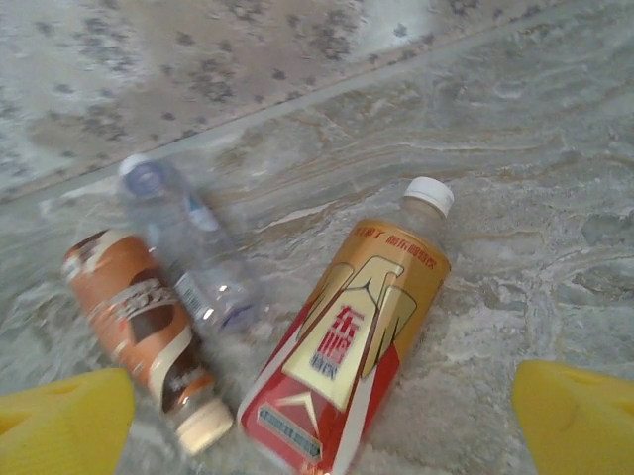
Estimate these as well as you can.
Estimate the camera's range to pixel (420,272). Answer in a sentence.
As far as I can tell, pixel (420,272) is 0.210 m from the camera.

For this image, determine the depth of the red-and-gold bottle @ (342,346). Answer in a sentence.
The camera sees the red-and-gold bottle @ (342,346) at a depth of 0.197 m.

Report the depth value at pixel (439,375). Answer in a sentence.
Pixel (439,375) sits 0.240 m from the camera.

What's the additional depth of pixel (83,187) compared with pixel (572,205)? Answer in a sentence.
Pixel (83,187) sits deeper in the scene than pixel (572,205), by 0.129 m.

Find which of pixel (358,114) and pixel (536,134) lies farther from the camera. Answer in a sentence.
Between pixel (358,114) and pixel (536,134), the more distant from the lens is pixel (358,114).

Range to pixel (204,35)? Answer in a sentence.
Pixel (204,35) has a depth from the camera of 0.310 m.

